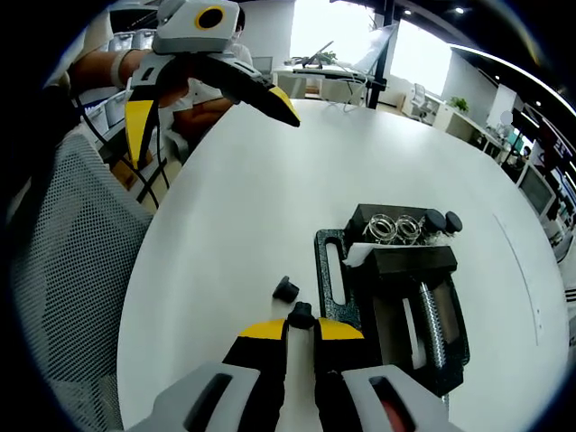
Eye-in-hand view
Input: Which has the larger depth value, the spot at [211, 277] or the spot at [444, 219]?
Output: Comparing the spot at [211, 277] with the spot at [444, 219], the object at greater depth is the spot at [211, 277].
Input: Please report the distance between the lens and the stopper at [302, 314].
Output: From the viewpoint of this photo, the stopper at [302, 314] is 0.111 meters away.
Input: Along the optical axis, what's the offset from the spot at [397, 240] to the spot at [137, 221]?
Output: The front-to-back separation from the spot at [397, 240] back to the spot at [137, 221] is 0.061 meters.
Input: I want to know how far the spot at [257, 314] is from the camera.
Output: Seen from the camera, the spot at [257, 314] lies at a depth of 0.119 meters.
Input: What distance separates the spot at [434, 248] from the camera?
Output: The distance between the lens and the spot at [434, 248] is 0.110 meters.
